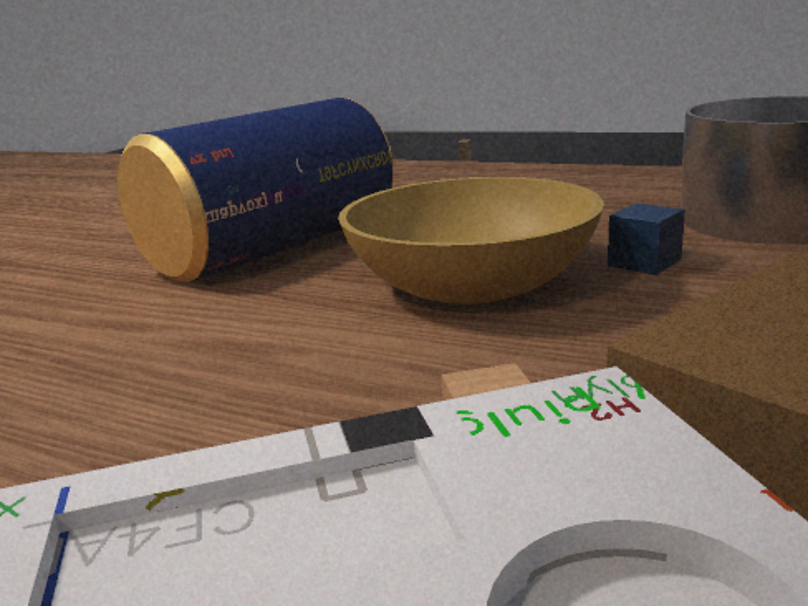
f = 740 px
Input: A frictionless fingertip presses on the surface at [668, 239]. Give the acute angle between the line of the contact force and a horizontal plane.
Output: 0°
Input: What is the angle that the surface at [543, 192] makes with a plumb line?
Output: 17°
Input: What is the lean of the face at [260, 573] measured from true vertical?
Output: 90°
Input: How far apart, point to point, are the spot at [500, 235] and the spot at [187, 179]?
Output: 0.136 m
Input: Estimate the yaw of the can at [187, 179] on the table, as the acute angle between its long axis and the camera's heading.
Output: 44°
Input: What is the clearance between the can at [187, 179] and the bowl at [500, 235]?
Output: 0.034 m
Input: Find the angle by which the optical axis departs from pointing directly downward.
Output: 69°
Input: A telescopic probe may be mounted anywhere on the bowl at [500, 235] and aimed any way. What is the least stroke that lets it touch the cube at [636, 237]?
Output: 0.010 m
